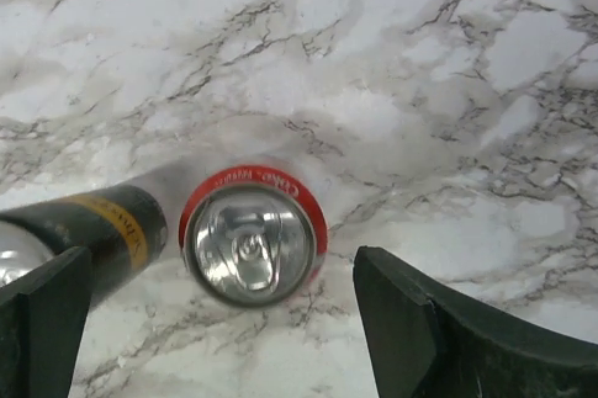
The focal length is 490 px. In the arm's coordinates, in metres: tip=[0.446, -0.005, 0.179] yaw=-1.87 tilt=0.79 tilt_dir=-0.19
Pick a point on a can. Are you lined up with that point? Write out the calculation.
Can: pixel (253, 237)
Where the gripper would land, going straight down: (240, 229)
Error right in the image ~ 0.005 m
Error up in the image ~ -0.003 m
Image right, in the arm's axes = (cos(yaw), sin(yaw)) = (cos(-1.87), sin(-1.87)) = (-0.295, -0.956)
Image up, in the arm's axes = (-sin(yaw), cos(yaw)) = (0.956, -0.295)
Move = error right * image right + error up * image up = 0.005 * (-0.295, -0.956) + (-0.003) * (0.956, -0.295) = (-0.004, -0.004) m
Target = tip + move = (0.446, -0.005) + (-0.004, -0.004) = (0.442, -0.009) m
Distance to move = sqrt((-0.004)**2 + (-0.004)**2) = 0.006 m
Lined up (within 0.02 m)? 0.006 < 0.02, so yes
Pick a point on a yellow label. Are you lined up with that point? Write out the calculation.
Yellow label: pixel (105, 208)
Where the gripper would land, going straight down: (240, 229)
Error right in the image ~ -0.069 m
Error up in the image ~ 0.005 m
Image right, in the arm's axes = (cos(yaw), sin(yaw)) = (cos(-1.87), sin(-1.87)) = (-0.295, -0.956)
Image up, in the arm's axes = (-sin(yaw), cos(yaw)) = (0.956, -0.295)
Move = error right * image right + error up * image up = -0.069 * (-0.295, -0.956) + 0.005 * (0.956, -0.295) = (0.025, 0.064) m
Target = tip + move = (0.446, -0.005) + (0.025, 0.064) = (0.471, 0.059) m
Distance to move = sqrt(0.025**2 + 0.064**2) = 0.069 m
Lined up (within 0.02 m)? 0.069 >= 0.02, so no
